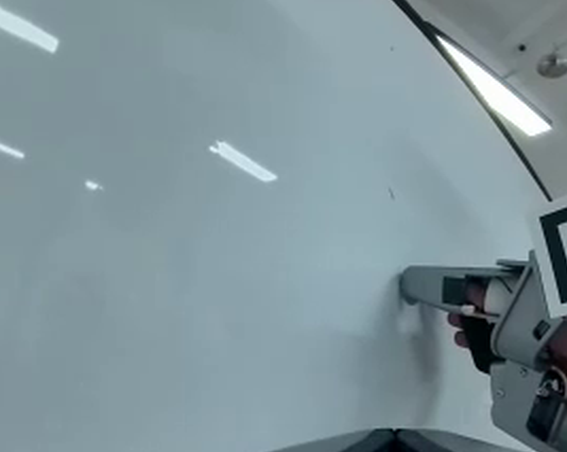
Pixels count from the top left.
**Question:** Between point (x=262, y=54) and point (x=226, y=15), how far is it (centimeters)?
**Answer:** 3.5

**Question:** distance camera point (x=241, y=221)
Give it in centimeters.
**Answer:** 19.1

**Question:** What's the depth to point (x=211, y=355) (centimeters)?
**Answer:** 16.6

**Question:** Which is nearer in depth, point (x=385, y=264) or point (x=536, y=26)?
**Answer:** point (x=385, y=264)

**Question:** point (x=209, y=306) further from lens than point (x=262, y=54)
Return a boolean.
**Answer:** false

**Question:** Distance of point (x=226, y=15) from the lens (centimeters)?
**Answer:** 21.0

